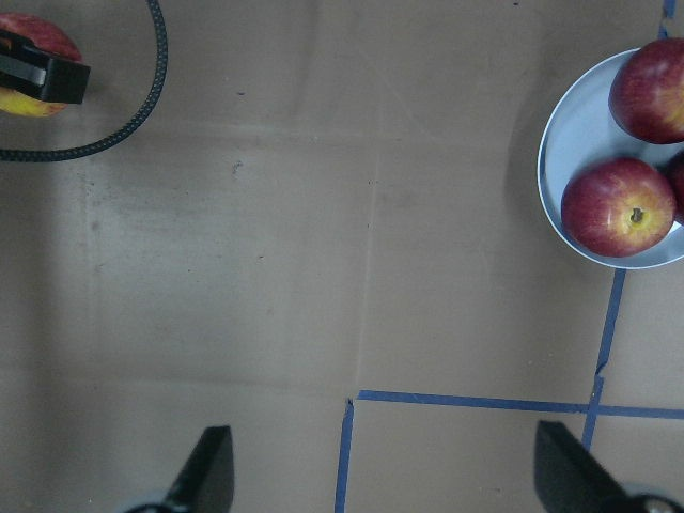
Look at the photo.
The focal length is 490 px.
**Question:** With col = int(2 * x / width), which index would the apple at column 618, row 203 get, column 0 or column 1?
**Answer:** Column 1

**Question:** Does the apple appear somewhere other than right of the photo's centre?
**Answer:** No

